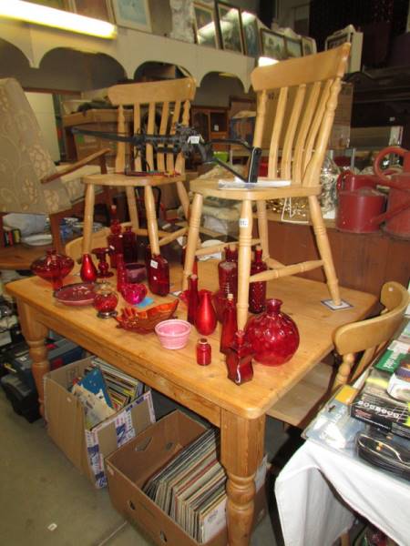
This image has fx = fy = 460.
From the red glass ashtray at 146,318 to the red glass vase at 272,335 it is 45 cm.
The red glass ashtray at 146,318 is at a depth of 152 cm.
The distance of the box of vinyl records at 175,483 from the cardboard box at 76,430 is about 44 cm.
The real-world distance between the red glass bottle at 257,286 and the point at 194,468 is approximately 67 cm.
The range from the camera to the red glass bottle at 257,286 is 159 cm.
Seen from the camera, the box of vinyl records at 175,483 lies at a depth of 155 cm.
The extra depth of the point at 194,468 over the red glass vase at 272,335 is 32 cm.
Measured from the camera, the cardboard box at 76,430 is 173 cm away.
